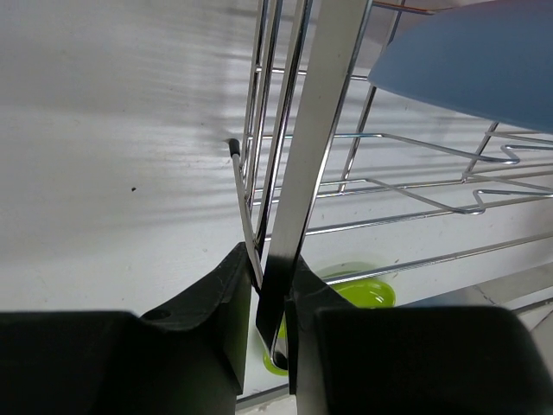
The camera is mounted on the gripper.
The distance separating the dish rack at (315, 112) and pixel (225, 136) is roughly 11.1 cm.
A string stretched from pixel (322, 46) to pixel (530, 14) would measure 4.9 cm.
From the lens, the dish rack at (315, 112) is about 8.0 cm away.
Of pixel (225, 136) and pixel (123, 124), the shallower in depth is pixel (123, 124).
Pixel (457, 246) and pixel (322, 46) differ in depth, and the closer of them is pixel (322, 46).
The camera depth at pixel (530, 14) is 7.7 cm.
